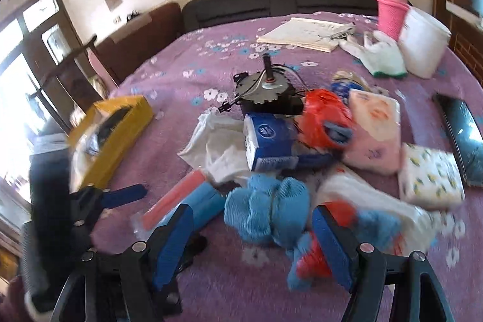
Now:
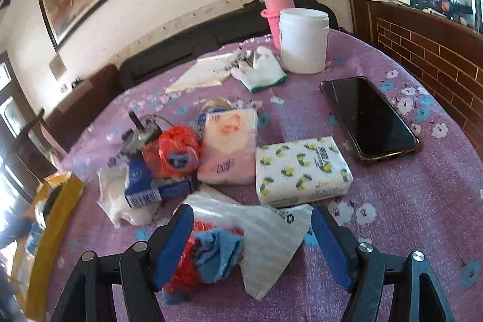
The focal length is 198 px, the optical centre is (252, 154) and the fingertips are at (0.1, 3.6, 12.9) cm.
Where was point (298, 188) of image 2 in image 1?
[437, 195]
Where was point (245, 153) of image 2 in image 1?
[395, 146]
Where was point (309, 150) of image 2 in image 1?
[442, 162]
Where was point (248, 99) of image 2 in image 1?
[372, 82]
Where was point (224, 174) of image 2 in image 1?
[375, 161]
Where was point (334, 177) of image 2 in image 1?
[456, 193]
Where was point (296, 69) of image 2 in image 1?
[411, 68]
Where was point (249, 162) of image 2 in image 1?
[397, 156]
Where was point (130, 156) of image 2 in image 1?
[252, 105]
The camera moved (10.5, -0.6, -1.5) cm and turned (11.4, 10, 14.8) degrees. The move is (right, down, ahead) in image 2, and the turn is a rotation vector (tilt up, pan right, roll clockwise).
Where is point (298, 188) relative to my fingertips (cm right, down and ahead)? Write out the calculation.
Same point in image 1: (437, 195)
Lens distortion: too large to triangulate
Depth by eye ~ 14.1 cm
Right of the camera = (x - centre x) * depth / focal length = (298 - 252) * 14.1 / 198 = 3.3 cm
Down from the camera = (y - centre y) * depth / focal length = (188 - 154) * 14.1 / 198 = 2.4 cm
Offset = (right, down, depth) - fingertips = (3.3, 2.4, 14.1) - (0.1, 3.6, 12.9) = (3.2, -1.2, 1.2) cm
Between the fingers? maybe
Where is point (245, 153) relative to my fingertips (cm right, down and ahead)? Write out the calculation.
Same point in image 1: (395, 146)
Lens distortion: too large to triangulate
Depth by eye ~ 18.0 cm
Right of the camera = (x - centre x) * depth / focal length = (245 - 252) * 18.0 / 198 = -0.6 cm
Down from the camera = (y - centre y) * depth / focal length = (153 - 154) * 18.0 / 198 = -0.1 cm
Offset = (right, down, depth) - fingertips = (-0.6, -0.1, 18.0) - (0.1, 3.6, 12.9) = (-0.7, -3.7, 5.1) cm
Between the fingers? no
